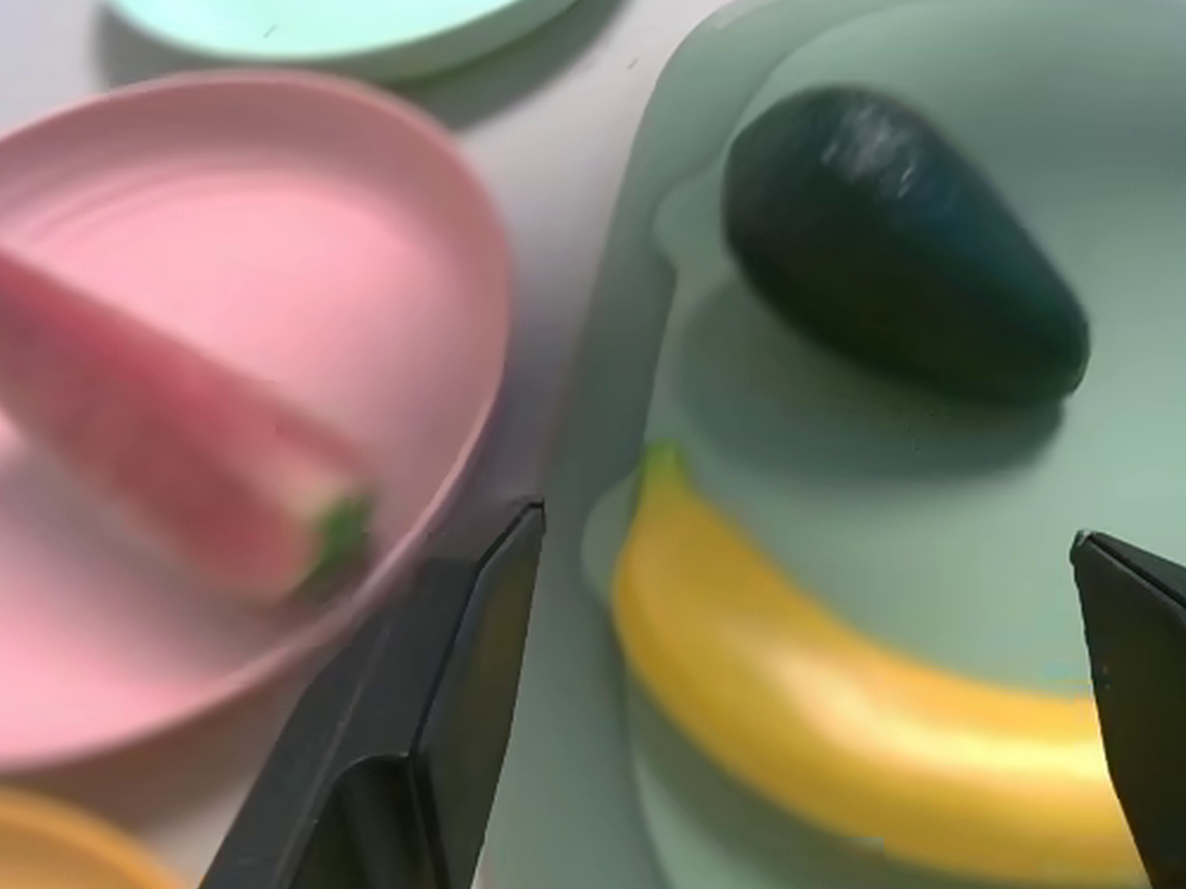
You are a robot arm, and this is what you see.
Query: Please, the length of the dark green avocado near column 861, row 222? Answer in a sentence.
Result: The overall length of the dark green avocado near column 861, row 222 works out to 0.091 m.
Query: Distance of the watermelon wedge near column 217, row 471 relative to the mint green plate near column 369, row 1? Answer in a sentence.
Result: distance from the mint green plate near column 369, row 1 to the watermelon wedge near column 217, row 471 is roughly 0.204 m
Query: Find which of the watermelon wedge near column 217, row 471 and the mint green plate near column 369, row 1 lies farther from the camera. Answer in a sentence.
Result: Measured from the camera, the farther of the watermelon wedge near column 217, row 471 and the mint green plate near column 369, row 1 is the mint green plate.
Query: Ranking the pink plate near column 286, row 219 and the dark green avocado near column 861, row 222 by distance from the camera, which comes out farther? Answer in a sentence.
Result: From the camera's viewpoint, the farther of the pink plate near column 286, row 219 and the dark green avocado near column 861, row 222 is the pink plate.
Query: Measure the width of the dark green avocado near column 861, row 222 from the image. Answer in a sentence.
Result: Measured across, the dark green avocado near column 861, row 222 comes to 0.051 m.
